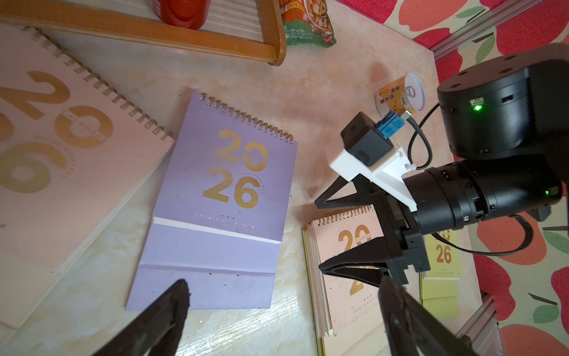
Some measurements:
Width of the lilac calendar please. Round it. Write numbers in words.
fifteen centimetres

Can you tell how far the lilac calendar is from the camera? Round it. Write numbers in words.
twenty-two centimetres

Calculate the distance from the red can at pixel (178, 12) to the small can at pixel (400, 97). Round it. Write numbers in words.
thirty-eight centimetres

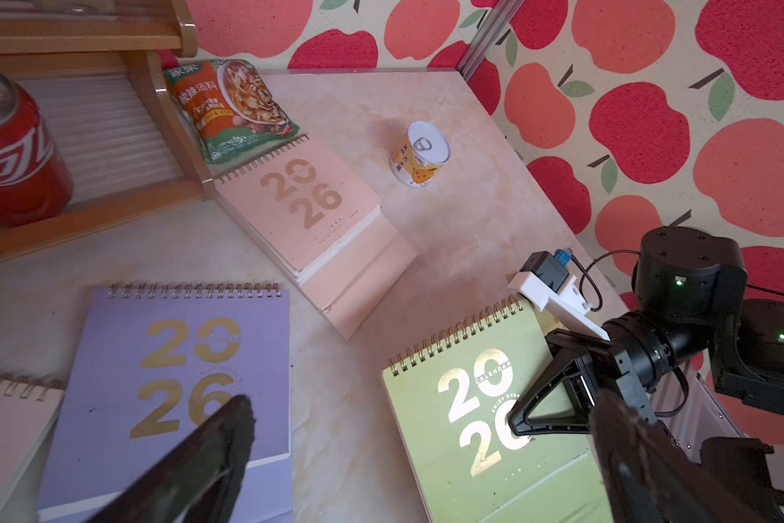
Width of the small can at pixel (420, 154) please. Round it. Write numbers in words.
six centimetres

Can you tell how far the small can at pixel (420, 154) is from the camera? Round it. Write numbers in words.
forty-seven centimetres

Calculate the distance from the small can at pixel (420, 154) to the lilac calendar at pixel (176, 346). Round it. Write numbers in words.
thirty-four centimetres

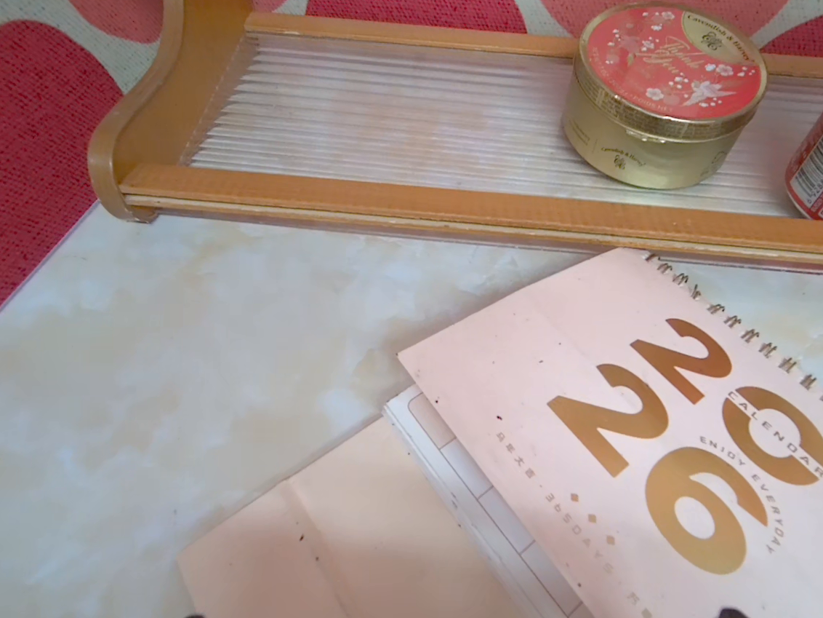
Can you tell how far the small can at pixel (668, 86) is from the camera? Round it. Write numbers in words.
twenty-four centimetres

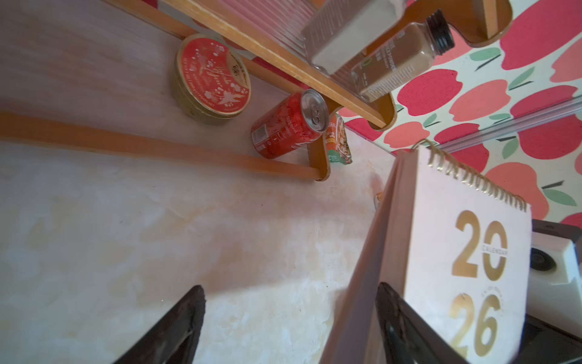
Can you tell how far the red cola can is from the camera? Round it. Write numbers in words.
twenty-five centimetres

